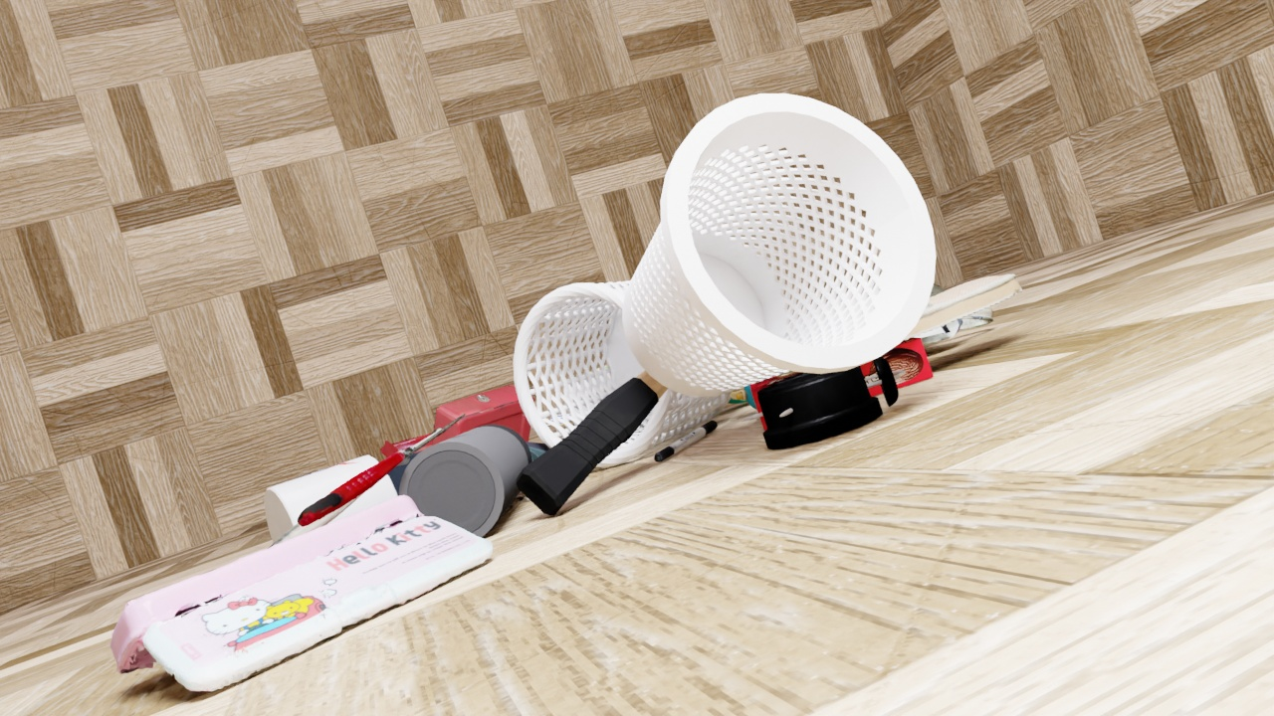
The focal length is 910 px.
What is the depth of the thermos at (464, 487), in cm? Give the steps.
Opposite edges: (411, 459), (513, 500)
Actual size across the view ≈ 10.1 cm
Apparent size = √((513 - 411)² + (500 - 459)²) = 110 px
Depth = focal length · actual size / apparent size = 910 · 10.1 / 110 = 83.6 cm
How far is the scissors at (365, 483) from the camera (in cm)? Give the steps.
Opposite edges: (274, 543), (465, 415)
Actual size across the view ≈ 17.7 cm
Apparent size = √((465 - 274)² + (543 - 415)²) = 230 px
Depth = focal length · actual size / apparent size = 910 · 17.7 / 230 = 70.0 cm
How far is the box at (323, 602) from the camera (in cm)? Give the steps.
Opposite edges: (118, 670), (470, 532)
Actual size across the view ≈ 23.8 cm
Apparent size = √((470 - 118)² + (670 - 532)²) = 378 px
Depth = focal length · actual size / apparent size = 910 · 23.8 / 378 = 57.3 cm
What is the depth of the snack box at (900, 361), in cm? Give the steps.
Opposite edges: (755, 407), (928, 358)
Actual size across the view ≈ 17.0 cm
Apparent size = √((928 - 755)² + (407 - 358)²) = 180 px
Depth = focal length · actual size / apparent size = 910 · 17.0 / 180 = 85.9 cm
